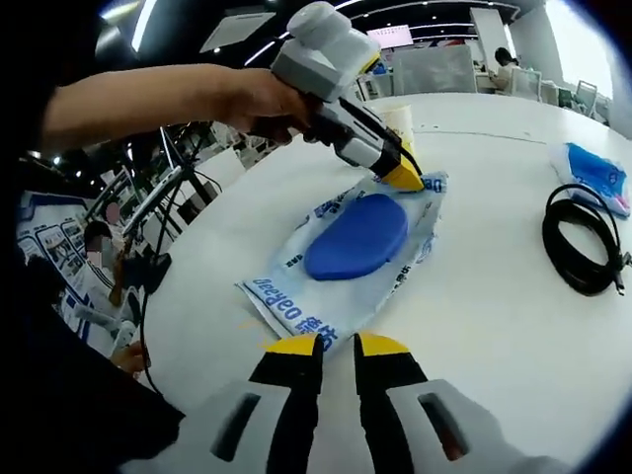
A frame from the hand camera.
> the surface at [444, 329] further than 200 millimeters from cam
no
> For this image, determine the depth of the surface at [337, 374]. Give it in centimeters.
About 12.3 centimeters.
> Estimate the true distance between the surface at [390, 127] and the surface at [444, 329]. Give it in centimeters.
I get 23.8 centimeters.
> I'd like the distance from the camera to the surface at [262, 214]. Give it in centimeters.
That's 32.3 centimeters.
